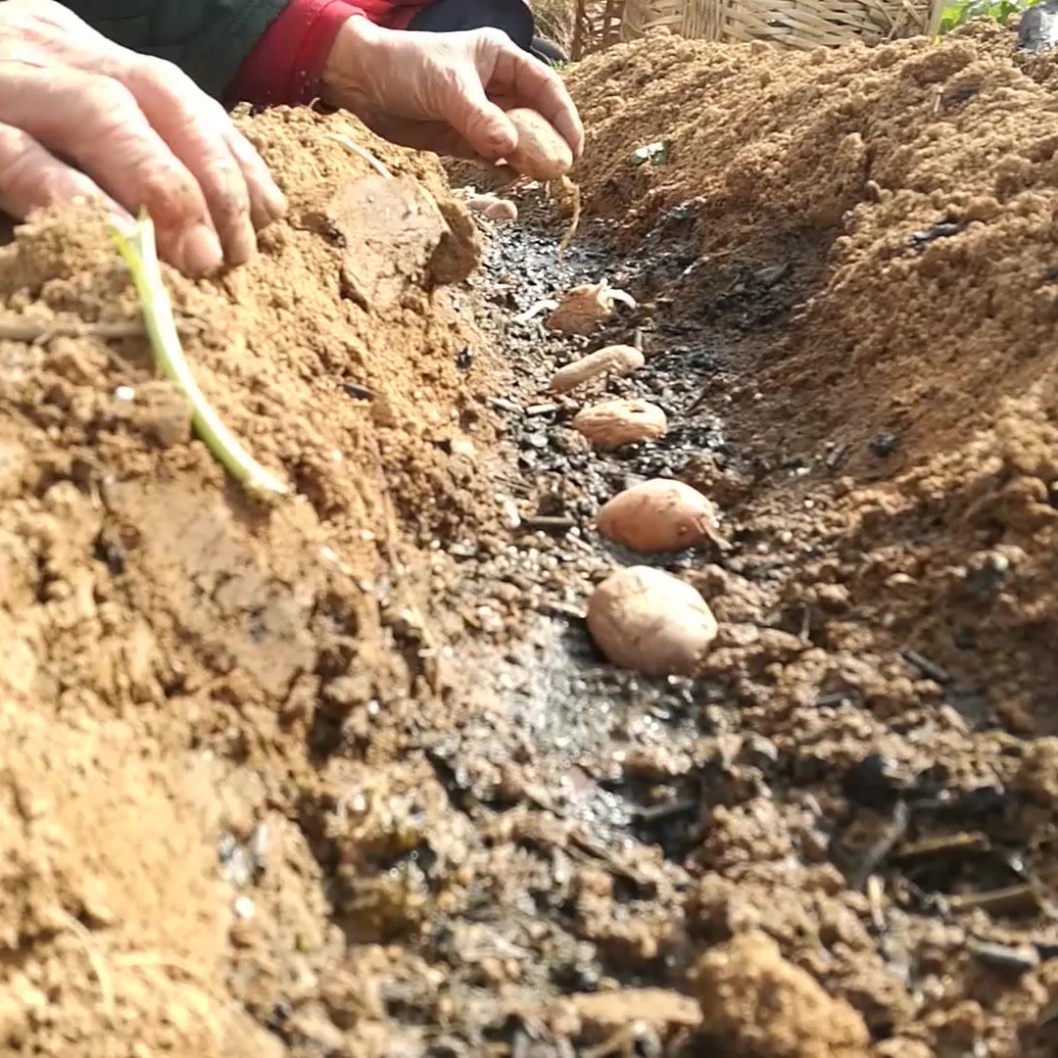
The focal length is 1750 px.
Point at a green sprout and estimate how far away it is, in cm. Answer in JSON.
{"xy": [178, 364], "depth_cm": 51.2}
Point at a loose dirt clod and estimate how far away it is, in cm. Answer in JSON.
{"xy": [772, 1006], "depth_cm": 44.5}
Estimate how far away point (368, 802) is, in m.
0.502
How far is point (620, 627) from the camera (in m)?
0.595
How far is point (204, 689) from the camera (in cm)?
49.4
